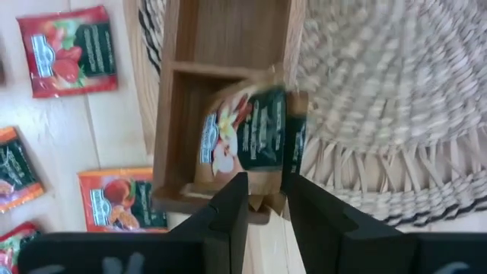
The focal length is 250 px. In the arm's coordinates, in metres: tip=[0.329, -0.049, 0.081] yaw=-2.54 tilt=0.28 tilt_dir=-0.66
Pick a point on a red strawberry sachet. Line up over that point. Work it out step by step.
Red strawberry sachet: pixel (68, 45)
Spot straight below the gripper: (267, 173)
Gap right in the picture: about -0.161 m
Gap up in the picture: about 0.085 m
Picture right, in the arm's axes = (cos(yaw), sin(yaw)) = (cos(-2.54), sin(-2.54)) = (-0.824, -0.566)
Picture up, in the arm's axes = (-sin(yaw), cos(yaw)) = (0.566, -0.824)
Move = gap right * picture right + gap up * picture up = -0.161 * (-0.824, -0.566) + 0.085 * (0.566, -0.824) = (0.181, 0.021) m
New position = tip + move = (0.329, -0.049) + (0.181, 0.021) = (0.510, -0.028) m
Distance to move = sqrt(0.181^2 + 0.021^2) = 0.182 m
Lined up before the move (within 0.02 m)? 0.182 >= 0.02, so no
